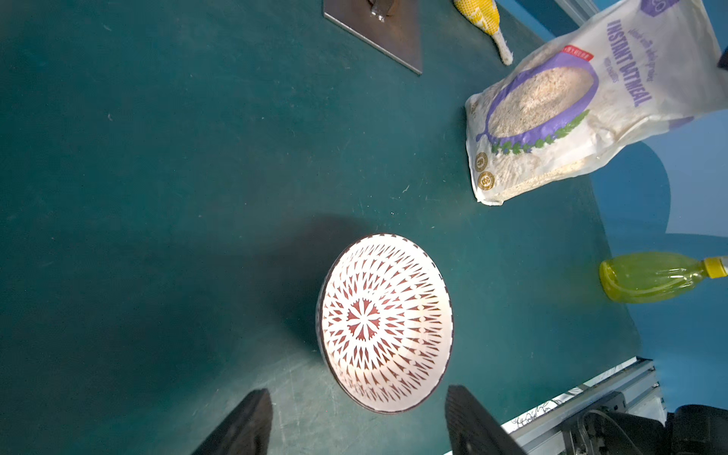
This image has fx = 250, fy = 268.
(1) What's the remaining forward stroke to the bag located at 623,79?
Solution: about 21.7cm
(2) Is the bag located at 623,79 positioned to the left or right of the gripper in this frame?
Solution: right
